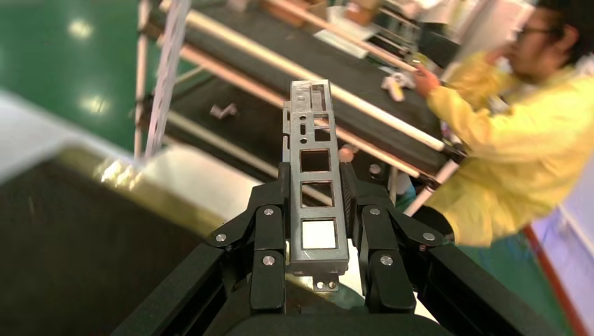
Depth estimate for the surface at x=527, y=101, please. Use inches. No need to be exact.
Maybe 39 in.
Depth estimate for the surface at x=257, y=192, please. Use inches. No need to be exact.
Maybe 5 in.
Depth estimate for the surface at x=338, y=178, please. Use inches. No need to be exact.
Maybe 6 in.
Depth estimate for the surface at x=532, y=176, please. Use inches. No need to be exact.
Maybe 44 in.
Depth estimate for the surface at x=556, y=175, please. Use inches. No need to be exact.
Maybe 43 in.
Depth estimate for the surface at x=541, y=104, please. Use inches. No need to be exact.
Maybe 37 in.
